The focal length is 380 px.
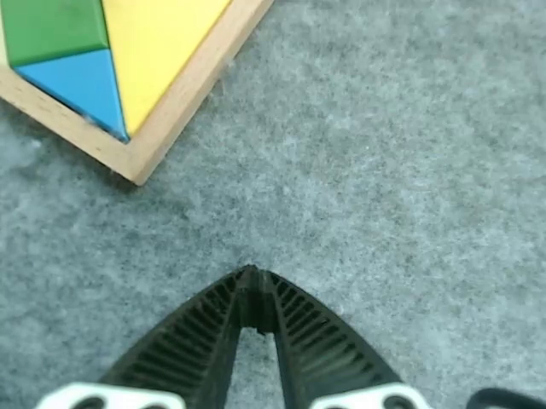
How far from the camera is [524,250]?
14.1cm

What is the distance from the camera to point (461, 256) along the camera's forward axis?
0.140 meters

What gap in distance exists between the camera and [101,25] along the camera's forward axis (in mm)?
135

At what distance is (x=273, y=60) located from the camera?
0.481 feet

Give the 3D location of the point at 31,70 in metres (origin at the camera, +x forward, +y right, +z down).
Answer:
(0.131, -0.086, -0.046)

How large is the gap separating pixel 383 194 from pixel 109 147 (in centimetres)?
9.7

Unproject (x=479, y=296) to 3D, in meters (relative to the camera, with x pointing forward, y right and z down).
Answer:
(0.138, 0.070, 0.033)

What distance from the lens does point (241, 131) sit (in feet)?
0.467

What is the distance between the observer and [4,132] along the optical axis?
0.138 m

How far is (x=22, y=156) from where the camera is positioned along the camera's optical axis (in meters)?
0.137

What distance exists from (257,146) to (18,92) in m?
0.083

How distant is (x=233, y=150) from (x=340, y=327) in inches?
2.95

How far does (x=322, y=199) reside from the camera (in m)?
0.140

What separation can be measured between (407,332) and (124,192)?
0.365 ft

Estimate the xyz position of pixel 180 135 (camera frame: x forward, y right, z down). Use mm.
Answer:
(141, -38, -26)

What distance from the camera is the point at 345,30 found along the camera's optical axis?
0.150m

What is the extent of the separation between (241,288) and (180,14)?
0.326 ft

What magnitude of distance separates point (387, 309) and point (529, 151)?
82mm
